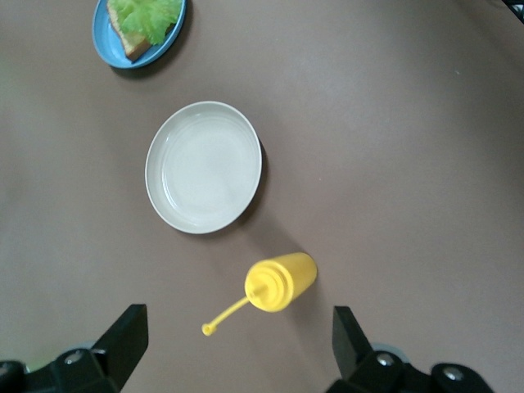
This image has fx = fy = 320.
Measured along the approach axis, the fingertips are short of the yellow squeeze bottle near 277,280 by 12.0 cm.
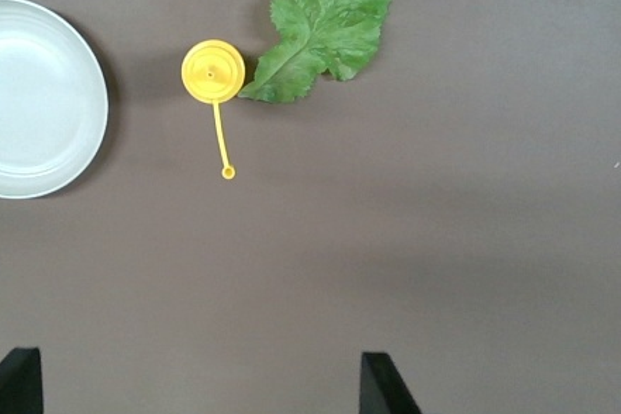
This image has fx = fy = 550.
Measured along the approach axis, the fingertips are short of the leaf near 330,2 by 37.8 cm.
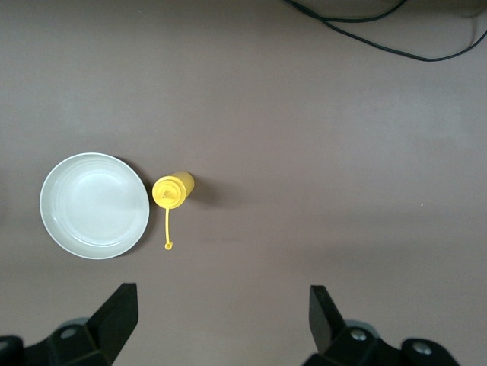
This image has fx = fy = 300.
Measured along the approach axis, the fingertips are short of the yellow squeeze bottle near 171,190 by 25.1 cm.
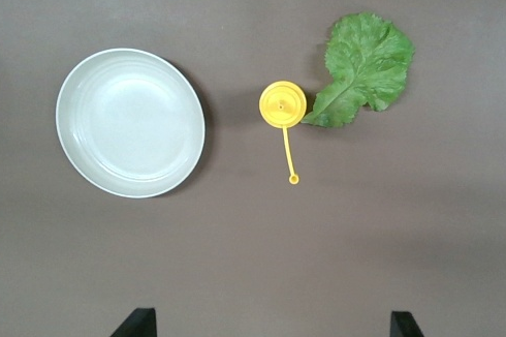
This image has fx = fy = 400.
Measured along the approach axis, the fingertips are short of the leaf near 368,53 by 37.4 cm.
